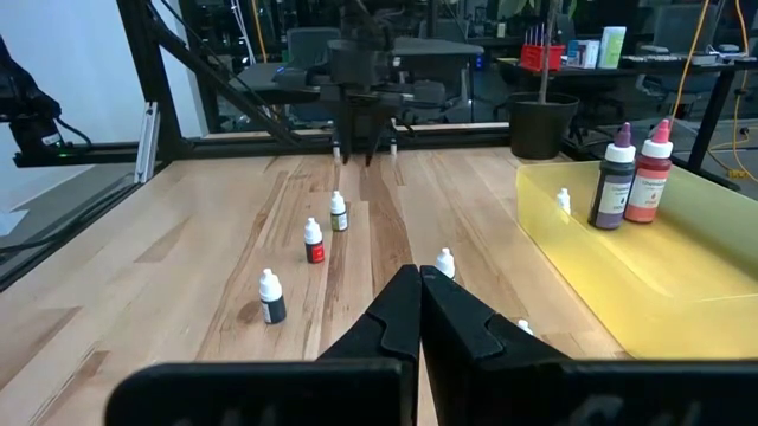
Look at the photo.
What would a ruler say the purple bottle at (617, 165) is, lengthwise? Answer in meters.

Estimated 0.121 meters.

